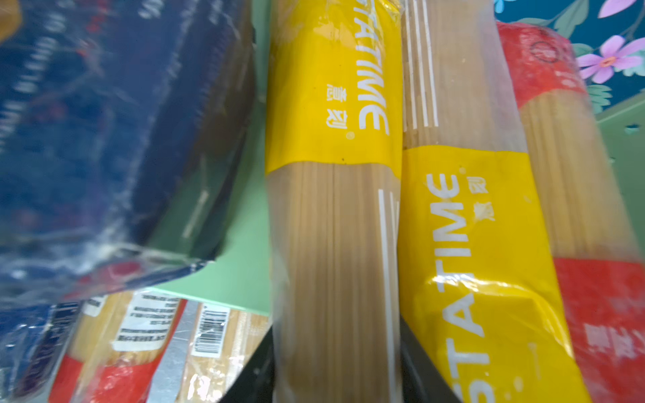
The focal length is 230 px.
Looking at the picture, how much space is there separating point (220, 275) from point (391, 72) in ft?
0.42

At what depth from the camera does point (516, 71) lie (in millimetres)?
173

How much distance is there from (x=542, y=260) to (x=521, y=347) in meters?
0.04

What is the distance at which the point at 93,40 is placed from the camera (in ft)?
0.20

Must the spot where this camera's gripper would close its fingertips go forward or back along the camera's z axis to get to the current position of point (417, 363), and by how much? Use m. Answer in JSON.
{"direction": "back", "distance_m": 0.029}

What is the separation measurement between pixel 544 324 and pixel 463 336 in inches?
1.44

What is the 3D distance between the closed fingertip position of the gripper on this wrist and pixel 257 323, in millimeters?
141

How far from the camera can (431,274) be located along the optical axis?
0.10 metres

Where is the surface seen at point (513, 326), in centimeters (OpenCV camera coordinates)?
(7.6, 5.3, 9.6)

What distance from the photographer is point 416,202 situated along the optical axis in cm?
11.1

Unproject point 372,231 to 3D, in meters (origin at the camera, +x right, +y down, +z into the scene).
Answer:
(0.014, 0.013, 0.083)

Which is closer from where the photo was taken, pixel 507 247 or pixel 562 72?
pixel 507 247

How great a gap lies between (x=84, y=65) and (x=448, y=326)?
14.5 cm

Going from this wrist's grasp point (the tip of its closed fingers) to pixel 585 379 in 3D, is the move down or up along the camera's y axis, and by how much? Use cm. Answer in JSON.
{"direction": "down", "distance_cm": 3.1}

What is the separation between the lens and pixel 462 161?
4.62 inches

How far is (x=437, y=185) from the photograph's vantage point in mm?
112

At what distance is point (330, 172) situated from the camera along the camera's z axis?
0.09 meters

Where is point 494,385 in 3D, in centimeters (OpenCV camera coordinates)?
(6.3, 7.1, 8.9)

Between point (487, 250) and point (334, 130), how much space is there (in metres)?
0.09

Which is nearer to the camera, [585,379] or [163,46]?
[163,46]

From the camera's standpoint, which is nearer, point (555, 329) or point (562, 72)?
point (555, 329)

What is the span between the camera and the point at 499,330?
9.6 centimetres

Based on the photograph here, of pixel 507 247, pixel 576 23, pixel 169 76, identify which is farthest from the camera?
pixel 576 23

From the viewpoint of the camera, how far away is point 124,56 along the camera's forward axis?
61 millimetres

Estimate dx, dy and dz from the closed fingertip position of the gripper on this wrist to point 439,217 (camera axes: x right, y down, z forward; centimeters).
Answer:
(5.0, -4.0, 1.3)

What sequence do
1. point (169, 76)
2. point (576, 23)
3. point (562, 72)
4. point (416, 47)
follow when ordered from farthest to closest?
point (576, 23) → point (562, 72) → point (416, 47) → point (169, 76)

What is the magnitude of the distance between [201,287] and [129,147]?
2.85 inches
